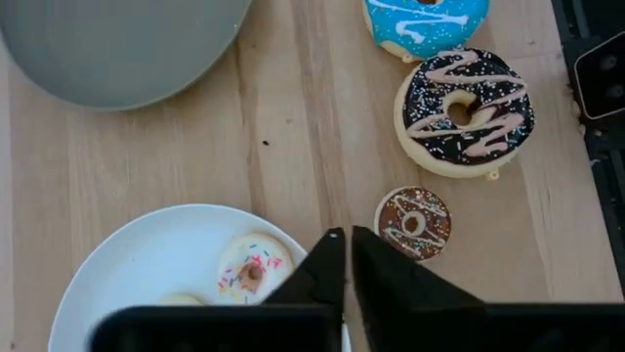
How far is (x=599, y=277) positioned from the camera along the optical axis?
0.20 meters

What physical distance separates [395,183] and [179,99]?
0.566ft

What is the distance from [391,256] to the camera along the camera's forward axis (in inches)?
3.14

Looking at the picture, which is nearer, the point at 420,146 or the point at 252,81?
the point at 420,146

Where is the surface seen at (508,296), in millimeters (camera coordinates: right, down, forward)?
(126, 77, 205)

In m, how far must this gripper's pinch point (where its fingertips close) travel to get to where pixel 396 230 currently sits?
0.10

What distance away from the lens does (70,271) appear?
0.23 m

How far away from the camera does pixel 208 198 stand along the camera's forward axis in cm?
22.8

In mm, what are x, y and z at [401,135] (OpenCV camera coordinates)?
(55, -28, 202)

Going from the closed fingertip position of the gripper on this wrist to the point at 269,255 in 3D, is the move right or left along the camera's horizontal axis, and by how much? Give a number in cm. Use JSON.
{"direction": "left", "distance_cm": 3.9}

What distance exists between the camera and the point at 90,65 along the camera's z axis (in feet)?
0.80

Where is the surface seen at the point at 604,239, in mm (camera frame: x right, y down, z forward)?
(189, 39, 205)

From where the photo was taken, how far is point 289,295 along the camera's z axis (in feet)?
0.20

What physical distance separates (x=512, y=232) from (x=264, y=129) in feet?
0.61

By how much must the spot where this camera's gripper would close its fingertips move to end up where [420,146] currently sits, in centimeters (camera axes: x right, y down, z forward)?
(5.5, -3.9, 8.5)

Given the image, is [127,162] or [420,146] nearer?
[420,146]

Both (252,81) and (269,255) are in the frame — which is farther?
(252,81)

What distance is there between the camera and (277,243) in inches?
7.91

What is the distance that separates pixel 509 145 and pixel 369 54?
114 millimetres

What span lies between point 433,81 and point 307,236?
12.9 centimetres

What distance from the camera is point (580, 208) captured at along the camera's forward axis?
0.682 feet

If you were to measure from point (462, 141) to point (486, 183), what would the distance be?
0.05m

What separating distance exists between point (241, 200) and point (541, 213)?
0.671 feet

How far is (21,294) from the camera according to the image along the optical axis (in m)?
0.23

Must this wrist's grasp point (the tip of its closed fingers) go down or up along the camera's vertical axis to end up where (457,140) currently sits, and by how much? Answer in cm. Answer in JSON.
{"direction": "up", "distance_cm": 4.2}
